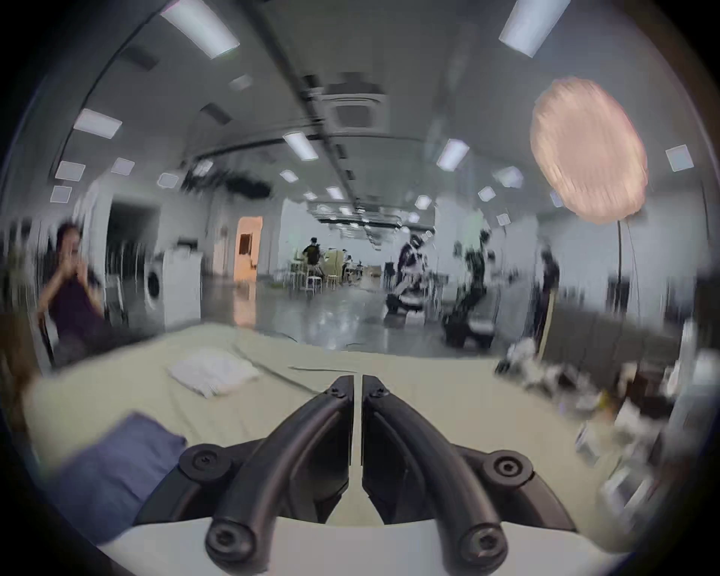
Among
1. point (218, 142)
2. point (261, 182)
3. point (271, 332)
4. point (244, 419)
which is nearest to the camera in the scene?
point (244, 419)

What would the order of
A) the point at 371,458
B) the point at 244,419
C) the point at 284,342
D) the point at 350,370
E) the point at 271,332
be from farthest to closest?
the point at 271,332, the point at 284,342, the point at 350,370, the point at 244,419, the point at 371,458

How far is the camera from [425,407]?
1.909ft

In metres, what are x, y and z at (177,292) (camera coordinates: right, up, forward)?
(-2.016, -0.040, 1.778)

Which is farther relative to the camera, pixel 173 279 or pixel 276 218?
pixel 276 218

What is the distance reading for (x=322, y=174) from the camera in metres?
5.711

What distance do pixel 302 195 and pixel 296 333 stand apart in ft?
15.720

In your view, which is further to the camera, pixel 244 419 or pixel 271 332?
pixel 271 332

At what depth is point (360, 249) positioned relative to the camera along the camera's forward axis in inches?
242.33

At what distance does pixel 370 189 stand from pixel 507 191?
14.178 feet

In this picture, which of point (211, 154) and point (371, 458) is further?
point (211, 154)

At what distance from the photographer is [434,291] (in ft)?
13.682

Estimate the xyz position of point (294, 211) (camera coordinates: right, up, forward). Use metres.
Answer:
(-1.935, 2.279, 5.837)

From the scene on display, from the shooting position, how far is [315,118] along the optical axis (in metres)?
3.104

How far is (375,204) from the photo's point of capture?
5.952m

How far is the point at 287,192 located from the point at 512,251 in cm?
591.9

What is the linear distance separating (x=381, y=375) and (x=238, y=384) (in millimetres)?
509

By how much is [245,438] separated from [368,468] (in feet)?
1.468

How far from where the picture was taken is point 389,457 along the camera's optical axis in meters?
0.064

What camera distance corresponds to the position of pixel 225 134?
359.1 centimetres

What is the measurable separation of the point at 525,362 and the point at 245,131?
6.048 metres

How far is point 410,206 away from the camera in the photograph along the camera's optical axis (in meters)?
5.976

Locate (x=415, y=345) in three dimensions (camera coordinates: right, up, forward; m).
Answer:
(0.678, -0.703, 2.495)
